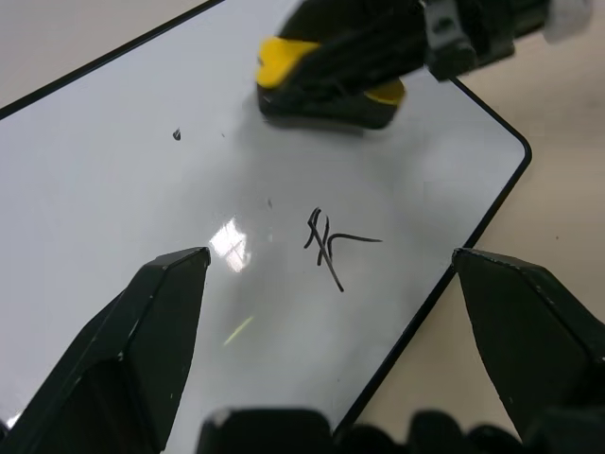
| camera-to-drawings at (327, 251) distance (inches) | 7.1 |
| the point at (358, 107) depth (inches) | 6.9 |
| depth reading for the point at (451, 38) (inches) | 4.2 |
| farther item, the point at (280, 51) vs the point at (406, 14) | point at (280, 51) |
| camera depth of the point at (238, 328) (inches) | 6.3 |
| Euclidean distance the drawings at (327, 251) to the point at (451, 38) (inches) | 4.1 |
